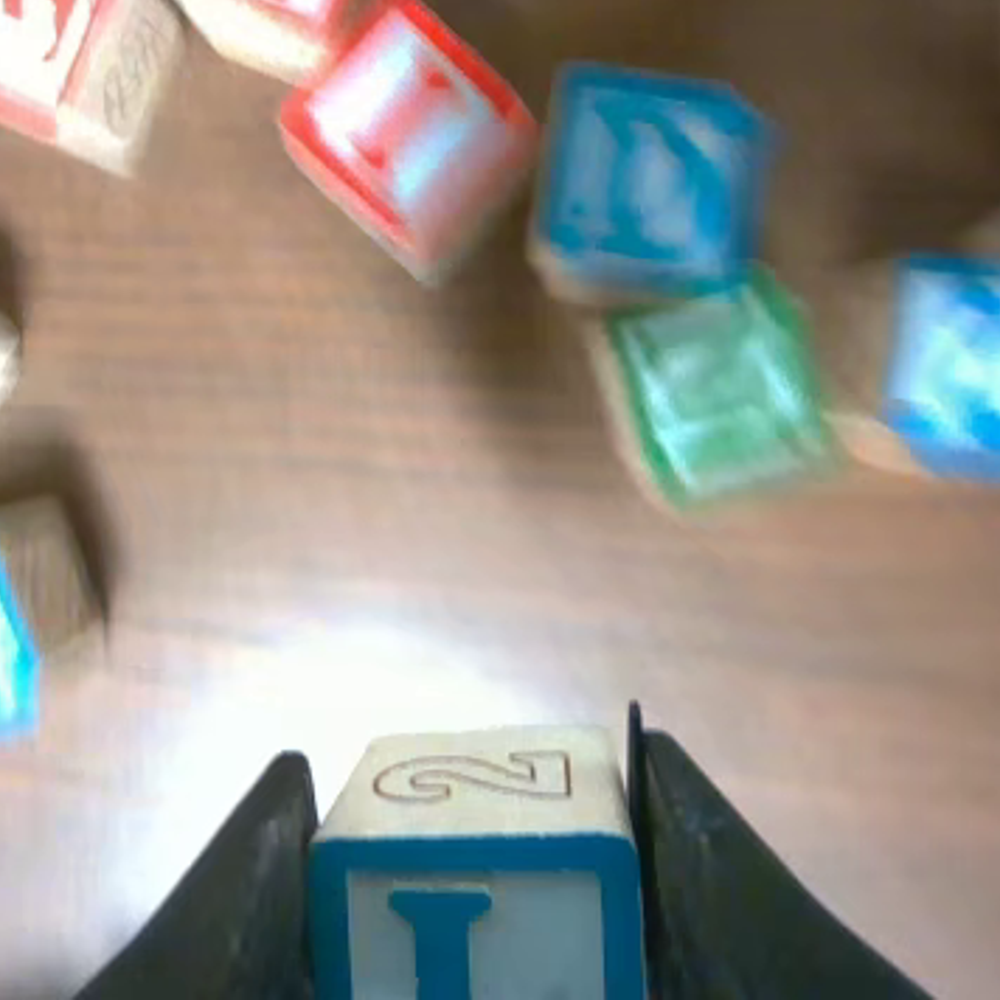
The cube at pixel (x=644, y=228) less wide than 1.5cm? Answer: no
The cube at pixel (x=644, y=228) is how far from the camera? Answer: approx. 14.7cm
